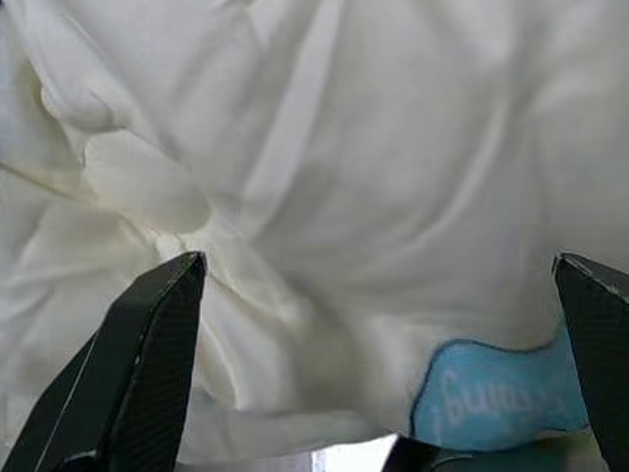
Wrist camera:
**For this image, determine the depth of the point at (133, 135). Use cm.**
around 13.3 cm

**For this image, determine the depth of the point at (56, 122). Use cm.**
around 14.0 cm

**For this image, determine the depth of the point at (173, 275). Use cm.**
around 10.0 cm

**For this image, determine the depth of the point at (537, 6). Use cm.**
around 11.3 cm

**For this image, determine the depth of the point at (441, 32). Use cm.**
around 11.3 cm

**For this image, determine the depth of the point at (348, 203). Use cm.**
around 13.1 cm

